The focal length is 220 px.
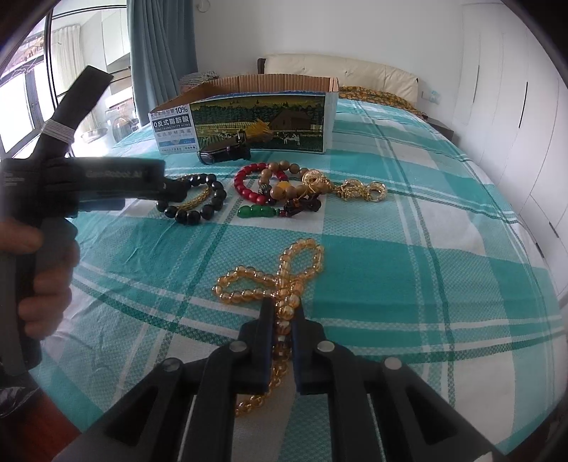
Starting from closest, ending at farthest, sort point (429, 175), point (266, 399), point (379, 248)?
point (266, 399), point (379, 248), point (429, 175)

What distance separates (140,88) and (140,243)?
1891 millimetres

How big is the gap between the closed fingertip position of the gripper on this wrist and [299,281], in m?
0.019

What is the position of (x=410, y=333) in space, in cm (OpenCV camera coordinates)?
(8.1, 5.4, 11.0)

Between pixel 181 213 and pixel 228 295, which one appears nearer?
pixel 228 295

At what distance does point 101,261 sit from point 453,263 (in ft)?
1.050

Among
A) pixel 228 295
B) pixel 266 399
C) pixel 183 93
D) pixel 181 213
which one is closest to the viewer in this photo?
pixel 266 399

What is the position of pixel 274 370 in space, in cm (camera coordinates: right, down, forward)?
(-0.2, 6.3, 9.7)

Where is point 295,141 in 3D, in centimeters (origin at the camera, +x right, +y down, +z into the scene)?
(2.1, -13.9, 26.6)

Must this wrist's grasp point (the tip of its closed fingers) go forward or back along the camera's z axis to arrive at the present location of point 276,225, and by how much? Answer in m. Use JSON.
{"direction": "forward", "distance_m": 0.050}

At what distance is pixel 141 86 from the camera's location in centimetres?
113.9

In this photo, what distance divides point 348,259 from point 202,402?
0.433 ft

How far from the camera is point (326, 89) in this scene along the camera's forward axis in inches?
13.63

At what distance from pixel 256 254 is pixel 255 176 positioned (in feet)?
0.376

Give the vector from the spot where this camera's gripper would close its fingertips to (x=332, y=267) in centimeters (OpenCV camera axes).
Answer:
(3.5, -2.2, 1.9)

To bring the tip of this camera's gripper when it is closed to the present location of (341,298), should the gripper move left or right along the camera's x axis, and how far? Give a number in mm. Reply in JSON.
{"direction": "right", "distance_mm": 38}

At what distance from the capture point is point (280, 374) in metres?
0.098

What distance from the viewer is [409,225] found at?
17.5 cm

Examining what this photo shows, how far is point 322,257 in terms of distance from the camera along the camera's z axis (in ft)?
0.497

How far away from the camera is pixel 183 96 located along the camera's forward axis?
333 mm

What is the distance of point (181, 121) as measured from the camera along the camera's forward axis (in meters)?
0.262

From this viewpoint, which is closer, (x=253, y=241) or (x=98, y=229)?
(x=253, y=241)

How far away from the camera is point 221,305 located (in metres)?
0.131

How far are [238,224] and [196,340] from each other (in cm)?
10.2

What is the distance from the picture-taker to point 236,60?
1.800 m

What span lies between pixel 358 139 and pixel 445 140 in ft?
0.871

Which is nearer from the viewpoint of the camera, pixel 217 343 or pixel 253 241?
pixel 217 343
